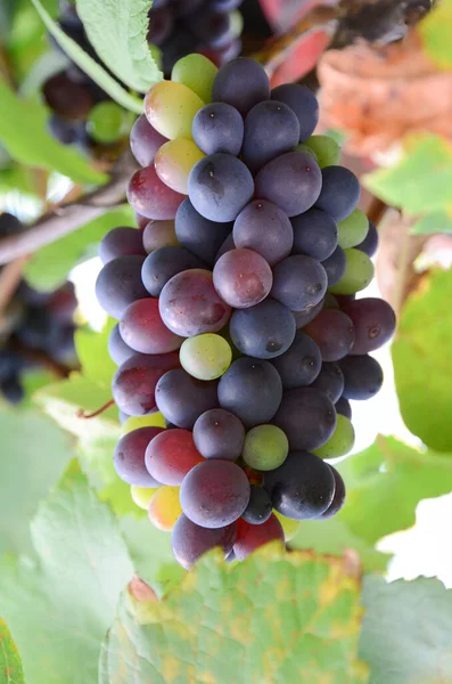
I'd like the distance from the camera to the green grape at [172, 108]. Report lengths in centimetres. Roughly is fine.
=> Its depth is about 26 cm.
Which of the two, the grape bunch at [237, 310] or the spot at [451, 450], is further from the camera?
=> My answer is the spot at [451, 450].
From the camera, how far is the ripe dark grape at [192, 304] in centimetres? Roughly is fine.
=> The depth is 25 cm.
